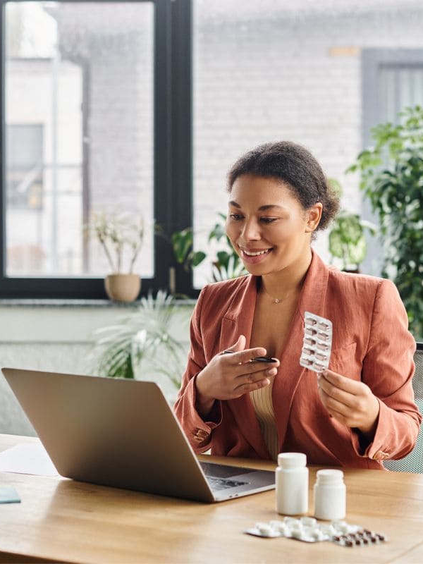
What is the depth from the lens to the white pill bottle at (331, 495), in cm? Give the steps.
Opposite edges: (330, 469), (330, 521)
Actual size across the view ≈ 7.6 cm
Size in pixels = 521 - 469 = 52 px
Focal length ≈ 940 px
Depth = focal length · actual size / size in pixels = 940 · 7.6 / 52 = 137.4 cm
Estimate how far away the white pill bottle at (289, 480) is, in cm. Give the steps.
Opposite edges: (292, 452), (291, 516)
Actual size across the view ≈ 9.6 cm
Size in pixels = √((292 - 291)² + (516 - 452)²) = 64 px
Depth = focal length · actual size / size in pixels = 940 · 9.6 / 64 = 141.0 cm
